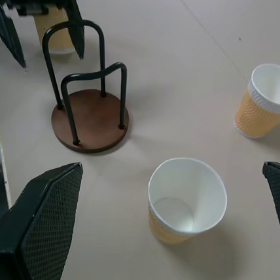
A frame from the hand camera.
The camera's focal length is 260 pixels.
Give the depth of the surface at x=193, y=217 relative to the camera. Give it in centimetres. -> Around 29.9 centimetres.
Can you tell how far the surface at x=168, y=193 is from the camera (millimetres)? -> Around 305 millimetres.
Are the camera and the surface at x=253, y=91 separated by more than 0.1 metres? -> Yep.
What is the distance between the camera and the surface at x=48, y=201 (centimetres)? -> Around 7.1 centimetres.
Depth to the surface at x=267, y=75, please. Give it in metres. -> Around 0.350 metres.
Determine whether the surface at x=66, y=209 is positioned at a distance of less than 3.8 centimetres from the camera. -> Nope.
